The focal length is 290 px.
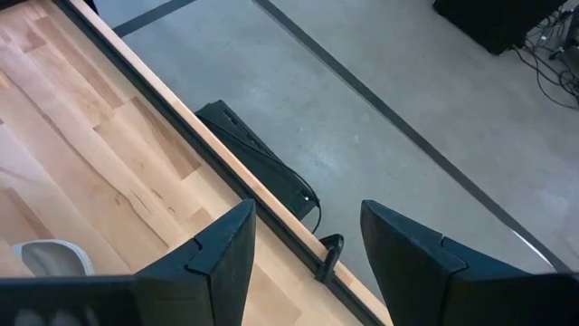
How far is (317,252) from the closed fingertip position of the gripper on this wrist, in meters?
0.38

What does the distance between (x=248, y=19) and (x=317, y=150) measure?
2.998ft

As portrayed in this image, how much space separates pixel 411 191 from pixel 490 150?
2.164 ft

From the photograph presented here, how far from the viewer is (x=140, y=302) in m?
0.04

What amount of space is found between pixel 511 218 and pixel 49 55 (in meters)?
2.06

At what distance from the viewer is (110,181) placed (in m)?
0.45

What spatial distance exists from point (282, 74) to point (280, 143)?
0.43 meters

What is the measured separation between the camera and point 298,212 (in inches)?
33.98

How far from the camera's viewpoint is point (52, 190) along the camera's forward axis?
1.403 ft

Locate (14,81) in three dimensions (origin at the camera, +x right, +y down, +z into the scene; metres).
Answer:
(-0.446, -0.130, 0.474)

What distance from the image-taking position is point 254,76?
63.32 inches

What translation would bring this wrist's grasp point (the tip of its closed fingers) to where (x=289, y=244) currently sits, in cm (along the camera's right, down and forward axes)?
(-0.9, 11.4, 35.6)

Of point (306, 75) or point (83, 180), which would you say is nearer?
point (83, 180)

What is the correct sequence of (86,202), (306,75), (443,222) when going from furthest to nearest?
(306,75)
(443,222)
(86,202)

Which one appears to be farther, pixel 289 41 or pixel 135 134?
pixel 289 41

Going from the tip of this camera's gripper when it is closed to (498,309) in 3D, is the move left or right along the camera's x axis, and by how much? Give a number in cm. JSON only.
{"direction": "right", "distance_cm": 2.3}

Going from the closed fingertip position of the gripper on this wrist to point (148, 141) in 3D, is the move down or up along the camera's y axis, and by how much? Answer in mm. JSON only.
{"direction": "up", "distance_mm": 50}

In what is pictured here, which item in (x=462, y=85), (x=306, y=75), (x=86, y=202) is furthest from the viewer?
(x=462, y=85)

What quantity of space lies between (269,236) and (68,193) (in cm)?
30.7

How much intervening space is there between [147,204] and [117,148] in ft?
0.35

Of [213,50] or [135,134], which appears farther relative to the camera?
[213,50]

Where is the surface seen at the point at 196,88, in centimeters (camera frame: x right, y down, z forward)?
(-46.8, -37.1, 150.6)

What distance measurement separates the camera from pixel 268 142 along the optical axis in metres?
1.48

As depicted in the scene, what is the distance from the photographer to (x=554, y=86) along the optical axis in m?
2.11

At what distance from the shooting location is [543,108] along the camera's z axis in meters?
2.00

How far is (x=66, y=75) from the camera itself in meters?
0.50

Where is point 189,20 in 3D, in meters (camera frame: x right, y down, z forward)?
(-0.559, -0.796, 1.658)
